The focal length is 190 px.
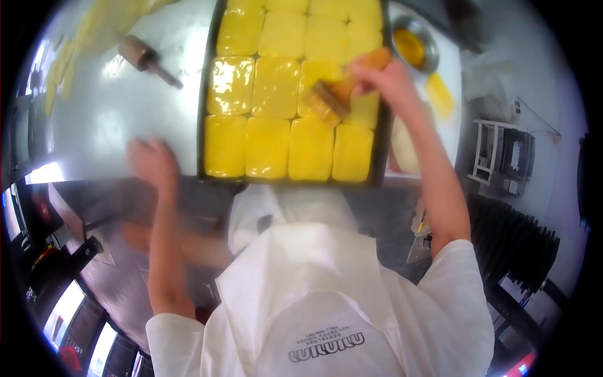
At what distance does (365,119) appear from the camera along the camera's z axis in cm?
40.4

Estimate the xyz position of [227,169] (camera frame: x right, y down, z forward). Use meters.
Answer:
(-0.154, -0.030, 0.400)

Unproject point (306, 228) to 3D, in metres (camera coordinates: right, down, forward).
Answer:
(0.014, 0.073, 0.310)

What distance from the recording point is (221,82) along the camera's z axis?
1.126 ft

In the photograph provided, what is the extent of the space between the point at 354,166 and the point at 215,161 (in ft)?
1.025

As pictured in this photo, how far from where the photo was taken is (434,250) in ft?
0.901

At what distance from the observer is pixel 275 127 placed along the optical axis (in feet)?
1.284

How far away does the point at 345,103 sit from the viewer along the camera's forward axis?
0.349 m

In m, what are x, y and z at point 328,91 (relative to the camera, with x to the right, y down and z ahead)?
(0.061, -0.184, 0.355)

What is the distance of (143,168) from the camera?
1.091 ft

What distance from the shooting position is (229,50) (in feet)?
1.039

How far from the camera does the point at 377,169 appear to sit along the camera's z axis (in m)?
0.418

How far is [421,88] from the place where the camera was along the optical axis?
1.574 feet
